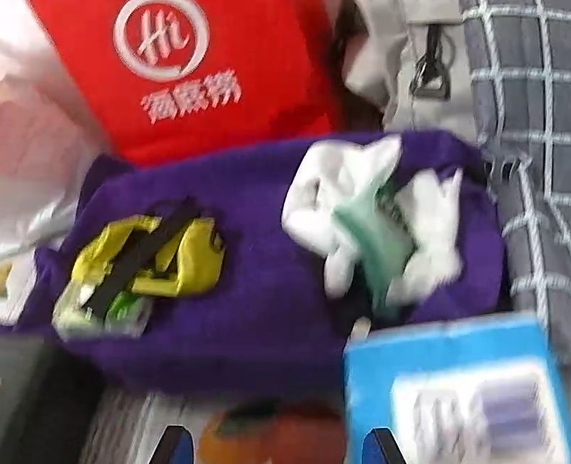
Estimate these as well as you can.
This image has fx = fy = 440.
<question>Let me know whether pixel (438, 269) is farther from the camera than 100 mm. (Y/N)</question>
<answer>Y</answer>
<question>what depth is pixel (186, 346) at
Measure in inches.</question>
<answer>Roughly 9.0 in</answer>
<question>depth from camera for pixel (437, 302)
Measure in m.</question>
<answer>Roughly 0.198 m</answer>
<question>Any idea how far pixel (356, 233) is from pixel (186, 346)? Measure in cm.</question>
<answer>Roughly 11.0 cm</answer>
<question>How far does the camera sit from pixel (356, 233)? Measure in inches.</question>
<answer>Roughly 8.9 in</answer>
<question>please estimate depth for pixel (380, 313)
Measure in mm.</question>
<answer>Roughly 238 mm</answer>
